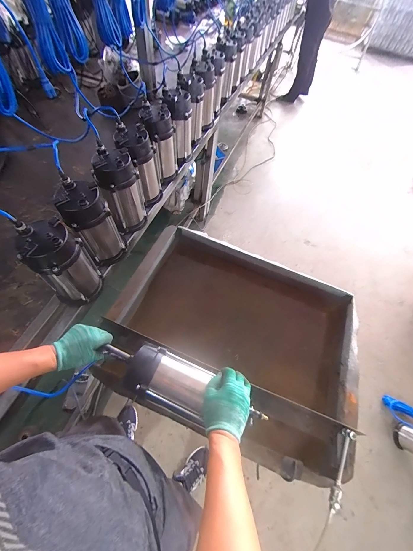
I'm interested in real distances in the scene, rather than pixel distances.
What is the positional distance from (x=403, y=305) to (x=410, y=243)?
66.6 centimetres

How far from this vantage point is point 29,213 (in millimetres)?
861

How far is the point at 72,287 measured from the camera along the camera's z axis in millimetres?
627

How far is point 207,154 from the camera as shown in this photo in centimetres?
143.4

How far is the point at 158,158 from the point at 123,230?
0.304 meters

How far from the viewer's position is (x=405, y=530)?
1.079 meters

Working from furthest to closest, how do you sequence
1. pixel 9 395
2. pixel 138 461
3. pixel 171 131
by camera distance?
pixel 171 131 → pixel 9 395 → pixel 138 461

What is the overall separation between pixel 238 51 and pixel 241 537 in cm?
176.1

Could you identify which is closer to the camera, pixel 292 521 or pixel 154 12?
pixel 292 521

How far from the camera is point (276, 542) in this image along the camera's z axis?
1.033m

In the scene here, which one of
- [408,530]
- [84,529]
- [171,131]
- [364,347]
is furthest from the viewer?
[364,347]

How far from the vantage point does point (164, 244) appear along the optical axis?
0.852 metres

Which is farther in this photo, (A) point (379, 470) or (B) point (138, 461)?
(A) point (379, 470)

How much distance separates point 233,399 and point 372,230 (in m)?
2.166

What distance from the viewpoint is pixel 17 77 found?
111.8 centimetres

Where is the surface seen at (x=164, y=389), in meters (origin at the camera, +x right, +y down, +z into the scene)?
(-0.095, 0.258, 0.528)

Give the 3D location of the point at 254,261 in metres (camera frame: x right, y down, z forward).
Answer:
(0.182, -0.053, 0.889)

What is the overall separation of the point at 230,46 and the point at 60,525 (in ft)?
5.281

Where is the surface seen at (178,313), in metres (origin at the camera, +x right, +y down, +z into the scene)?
(-0.106, 0.144, 0.883)

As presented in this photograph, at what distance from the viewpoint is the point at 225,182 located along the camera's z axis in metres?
2.126

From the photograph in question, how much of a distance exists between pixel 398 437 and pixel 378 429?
0.089 m

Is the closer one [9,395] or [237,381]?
[237,381]

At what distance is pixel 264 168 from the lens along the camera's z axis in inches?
88.41
